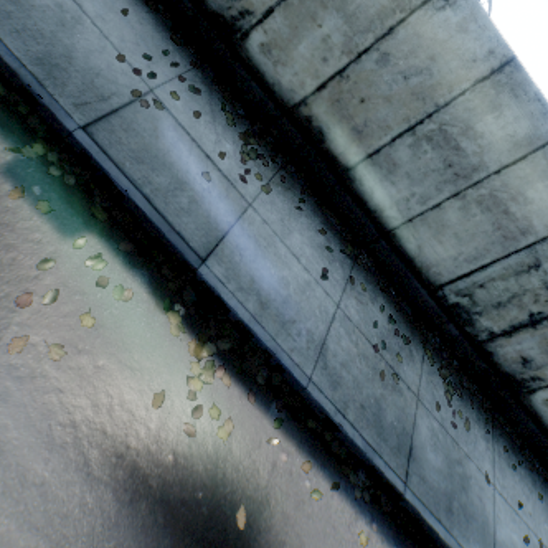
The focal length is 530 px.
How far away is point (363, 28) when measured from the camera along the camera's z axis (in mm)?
6452

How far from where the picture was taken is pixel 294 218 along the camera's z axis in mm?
7435

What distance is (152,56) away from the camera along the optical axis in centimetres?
658

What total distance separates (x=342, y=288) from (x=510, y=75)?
3.61 m

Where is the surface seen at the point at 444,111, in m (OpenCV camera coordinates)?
(2.31, -2.20, 6.72)

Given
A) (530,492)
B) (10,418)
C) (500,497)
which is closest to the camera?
(10,418)

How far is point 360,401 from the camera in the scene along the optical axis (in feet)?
22.3

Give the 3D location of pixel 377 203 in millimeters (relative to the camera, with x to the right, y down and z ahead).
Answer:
(1586, -1100, 7886)

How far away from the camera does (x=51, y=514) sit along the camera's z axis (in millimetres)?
4120

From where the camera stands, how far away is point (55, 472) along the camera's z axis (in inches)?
167

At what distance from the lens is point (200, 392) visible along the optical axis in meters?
5.41

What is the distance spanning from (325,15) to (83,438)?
553 cm

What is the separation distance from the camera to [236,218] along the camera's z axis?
6529mm

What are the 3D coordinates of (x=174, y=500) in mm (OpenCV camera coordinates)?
(-809, 1837, 4806)

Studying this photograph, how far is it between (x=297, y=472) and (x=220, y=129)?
14.1ft

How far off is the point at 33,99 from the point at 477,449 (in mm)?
7726

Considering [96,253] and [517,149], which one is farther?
[517,149]

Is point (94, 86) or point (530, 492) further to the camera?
point (530, 492)

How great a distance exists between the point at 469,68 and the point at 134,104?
13.7 feet

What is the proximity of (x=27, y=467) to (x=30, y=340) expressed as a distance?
92cm

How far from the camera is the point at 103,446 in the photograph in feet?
14.9

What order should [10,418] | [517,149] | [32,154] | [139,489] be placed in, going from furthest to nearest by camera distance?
[517,149]
[32,154]
[139,489]
[10,418]

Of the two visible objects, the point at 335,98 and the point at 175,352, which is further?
the point at 335,98
